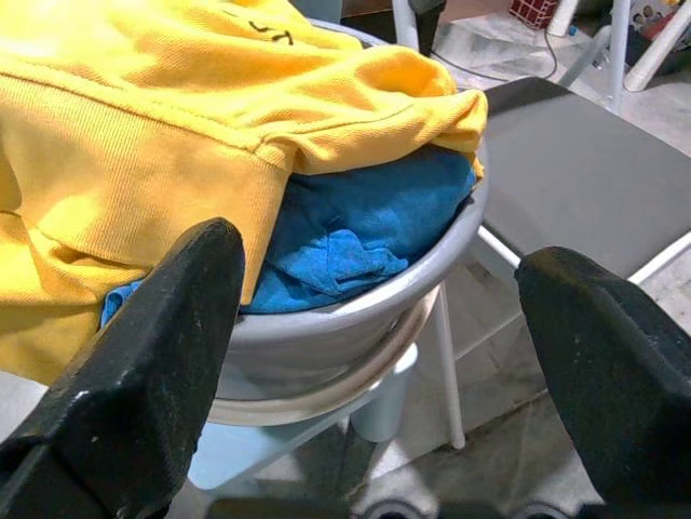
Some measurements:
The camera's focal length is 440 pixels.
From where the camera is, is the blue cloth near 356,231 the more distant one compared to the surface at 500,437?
No
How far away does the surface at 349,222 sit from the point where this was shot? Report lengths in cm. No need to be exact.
Approx. 23 cm
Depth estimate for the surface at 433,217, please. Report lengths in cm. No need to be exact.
Approx. 25 cm
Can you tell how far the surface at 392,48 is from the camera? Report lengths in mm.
Approx. 233 mm
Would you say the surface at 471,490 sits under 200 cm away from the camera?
Yes
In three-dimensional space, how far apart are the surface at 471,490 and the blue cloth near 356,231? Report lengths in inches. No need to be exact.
Approx. 27 in
